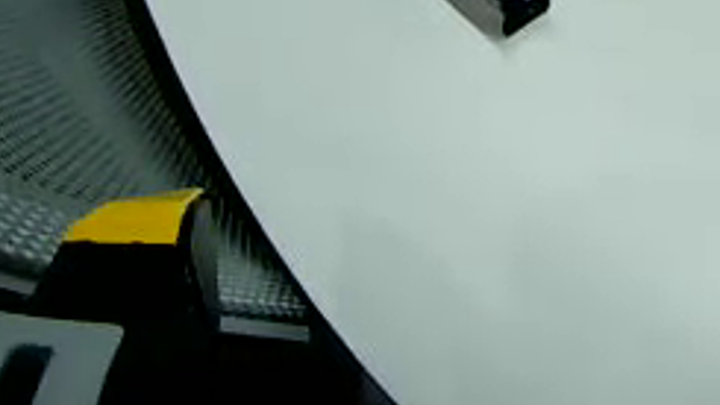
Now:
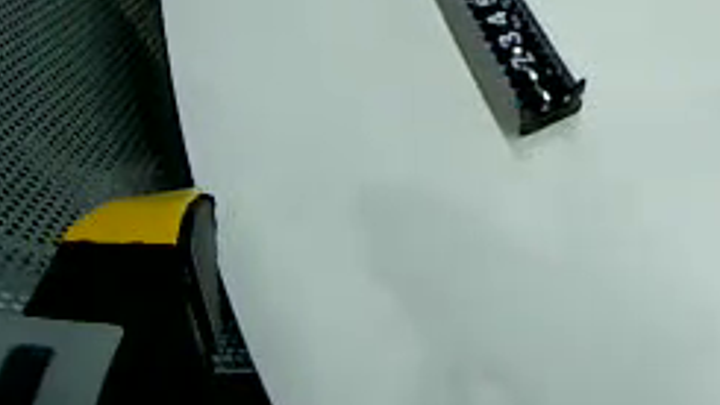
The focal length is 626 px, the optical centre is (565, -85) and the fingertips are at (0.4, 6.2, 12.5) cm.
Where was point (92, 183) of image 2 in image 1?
[117, 128]
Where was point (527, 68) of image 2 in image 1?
out of view
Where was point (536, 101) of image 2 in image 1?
[511, 1]
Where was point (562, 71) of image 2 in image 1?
out of view
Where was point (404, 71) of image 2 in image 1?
[389, 15]
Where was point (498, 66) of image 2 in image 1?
out of view
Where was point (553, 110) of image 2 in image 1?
[528, 7]
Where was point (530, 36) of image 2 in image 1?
out of view
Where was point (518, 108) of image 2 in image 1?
[499, 14]
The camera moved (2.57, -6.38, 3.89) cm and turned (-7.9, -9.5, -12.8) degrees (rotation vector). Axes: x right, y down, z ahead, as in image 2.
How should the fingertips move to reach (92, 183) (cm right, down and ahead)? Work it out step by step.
In image 1: (117, 128)
Lens distortion: too large to triangulate
Depth by eye ≈ 16.1 cm
Right of the camera ≈ -16.9 cm
Down from the camera ≈ 9.6 cm
From the fingertips = (right, down, depth) − fingertips = (-16.9, 9.6, 16.1) − (0.4, 6.2, 12.5) = (-17.3, 3.4, 3.6) cm
Between the fingers? no
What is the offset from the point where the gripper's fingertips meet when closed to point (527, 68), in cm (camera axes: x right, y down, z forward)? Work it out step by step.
In image 1: out of view, so can't triangulate
Depth by eye ≈ 21.1 cm
Right of the camera = (x − centre x) × depth ÷ focal length = (527 − 565) × 21.1 ÷ 626 = -1.3 cm
Down from the camera = (y − centre y) × depth ÷ focal length = (68 − (-85)) × 21.1 ÷ 626 = 5.2 cm
From the fingertips = (right, down, depth) − fingertips = (-1.3, 5.2, 21.1) − (0.4, 6.2, 12.5) = (-1.7, -1.0, 8.6) cm
Between the fingers? no
